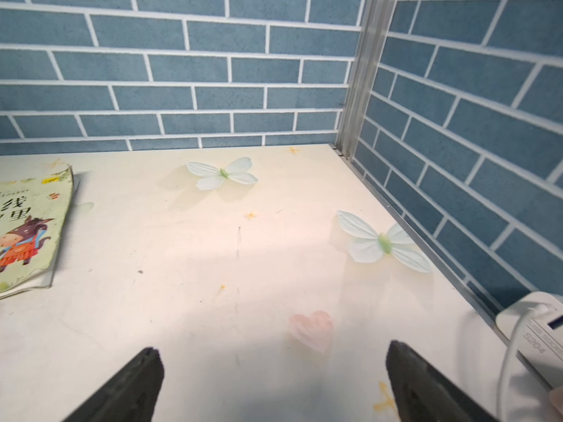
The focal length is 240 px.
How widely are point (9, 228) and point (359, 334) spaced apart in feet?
1.202

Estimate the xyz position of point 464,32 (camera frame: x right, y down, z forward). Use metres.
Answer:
(0.209, -0.191, 0.293)

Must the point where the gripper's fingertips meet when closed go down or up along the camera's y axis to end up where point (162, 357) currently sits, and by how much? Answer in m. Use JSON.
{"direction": "down", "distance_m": 0.047}

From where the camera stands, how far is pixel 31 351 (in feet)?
0.522

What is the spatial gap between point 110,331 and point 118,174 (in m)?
0.241

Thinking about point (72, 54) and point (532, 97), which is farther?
point (72, 54)

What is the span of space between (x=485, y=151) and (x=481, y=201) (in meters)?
0.052

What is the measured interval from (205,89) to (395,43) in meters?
0.312

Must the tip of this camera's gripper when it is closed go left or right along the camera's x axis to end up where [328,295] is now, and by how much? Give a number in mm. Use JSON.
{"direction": "right", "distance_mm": 48}

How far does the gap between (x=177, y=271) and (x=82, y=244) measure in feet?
0.363

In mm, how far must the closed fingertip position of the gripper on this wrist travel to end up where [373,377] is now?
123

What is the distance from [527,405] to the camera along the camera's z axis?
6.78 inches

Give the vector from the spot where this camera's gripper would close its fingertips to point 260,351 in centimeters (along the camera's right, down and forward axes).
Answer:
(-1.2, 4.7, 8.5)

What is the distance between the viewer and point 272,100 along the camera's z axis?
439 mm

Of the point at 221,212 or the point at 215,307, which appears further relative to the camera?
the point at 221,212

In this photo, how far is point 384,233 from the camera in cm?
30.3

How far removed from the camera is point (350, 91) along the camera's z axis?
18.04 inches

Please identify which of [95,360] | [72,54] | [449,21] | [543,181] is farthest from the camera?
[72,54]

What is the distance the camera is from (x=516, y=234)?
10.19 inches

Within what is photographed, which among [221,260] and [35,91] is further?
[35,91]

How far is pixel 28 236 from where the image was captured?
22.9 centimetres

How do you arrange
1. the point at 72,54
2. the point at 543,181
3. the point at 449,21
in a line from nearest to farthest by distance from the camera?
the point at 543,181
the point at 449,21
the point at 72,54

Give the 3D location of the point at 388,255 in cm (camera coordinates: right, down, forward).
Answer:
(12.0, 4.8, 27.4)

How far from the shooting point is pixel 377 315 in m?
0.214

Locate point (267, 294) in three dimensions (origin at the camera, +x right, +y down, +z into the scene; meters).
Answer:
(-0.013, 0.072, 0.217)

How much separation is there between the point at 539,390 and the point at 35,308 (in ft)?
1.302

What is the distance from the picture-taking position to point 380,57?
1.382 feet
